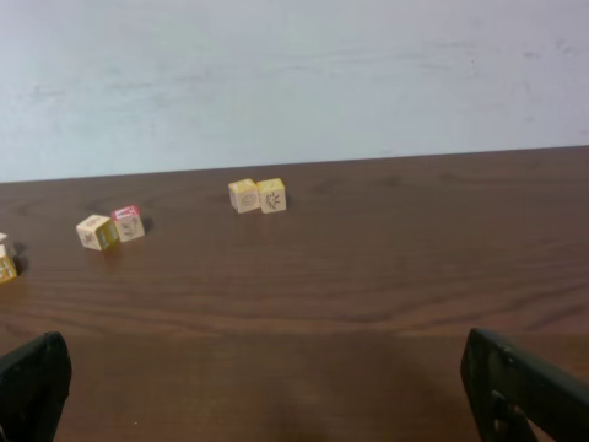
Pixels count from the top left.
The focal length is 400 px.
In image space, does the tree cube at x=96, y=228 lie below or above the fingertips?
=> The tree cube at x=96, y=228 appears above the fingertips in the photo.
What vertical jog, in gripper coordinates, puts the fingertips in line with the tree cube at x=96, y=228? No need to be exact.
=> Go 12 centimeters down.
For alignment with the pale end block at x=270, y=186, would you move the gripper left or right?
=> Right.
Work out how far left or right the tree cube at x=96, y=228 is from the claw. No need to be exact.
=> Left: 18 centimeters.
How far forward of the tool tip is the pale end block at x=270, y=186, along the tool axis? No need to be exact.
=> 38 centimeters.
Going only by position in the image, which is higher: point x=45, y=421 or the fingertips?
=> In the image, the fingertips appear higher than point x=45, y=421.
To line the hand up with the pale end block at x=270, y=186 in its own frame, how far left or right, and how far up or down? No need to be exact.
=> Right: 1 centimeter, down: 9 centimeters.
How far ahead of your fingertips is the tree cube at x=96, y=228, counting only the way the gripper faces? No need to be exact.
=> 33 centimeters.
